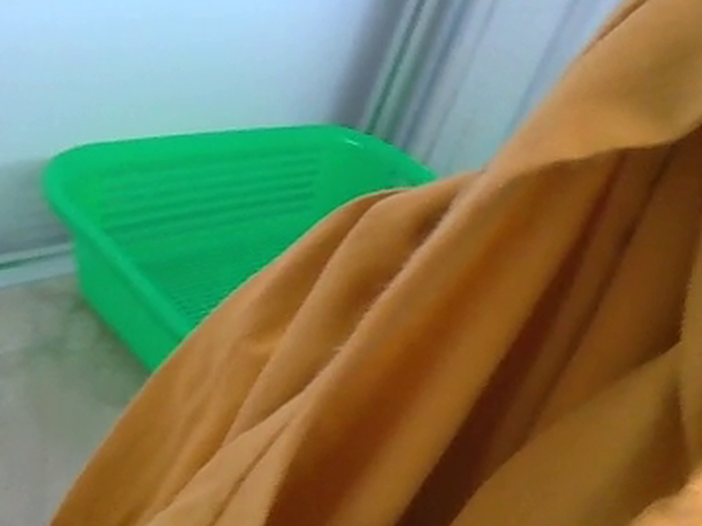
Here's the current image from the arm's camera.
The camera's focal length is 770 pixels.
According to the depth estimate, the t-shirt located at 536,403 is 10.3 cm from the camera.
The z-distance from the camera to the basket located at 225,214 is 70.3 cm.
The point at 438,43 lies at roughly 78.1 cm from the camera.
